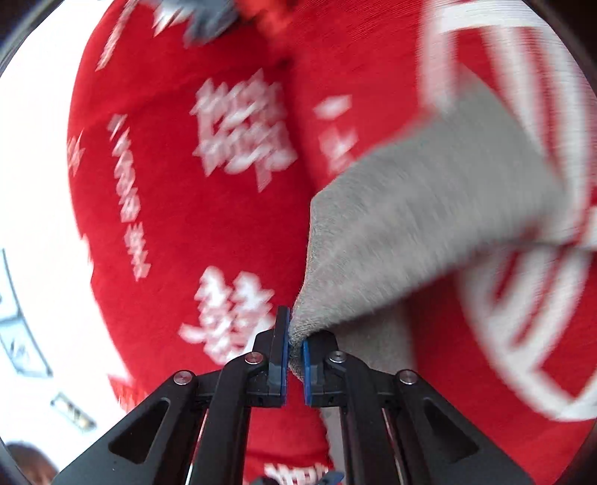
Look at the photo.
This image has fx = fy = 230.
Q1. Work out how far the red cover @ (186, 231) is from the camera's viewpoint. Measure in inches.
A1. Around 13.0 inches.

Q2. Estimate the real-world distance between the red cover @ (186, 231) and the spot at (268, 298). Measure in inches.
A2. Around 6.5 inches.

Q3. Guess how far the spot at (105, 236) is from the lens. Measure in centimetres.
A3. Around 33.3 centimetres.

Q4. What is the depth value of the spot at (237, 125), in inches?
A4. Around 11.8 inches.

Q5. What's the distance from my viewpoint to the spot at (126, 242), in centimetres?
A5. Around 33.8 centimetres.

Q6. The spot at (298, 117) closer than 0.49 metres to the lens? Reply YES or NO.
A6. YES.

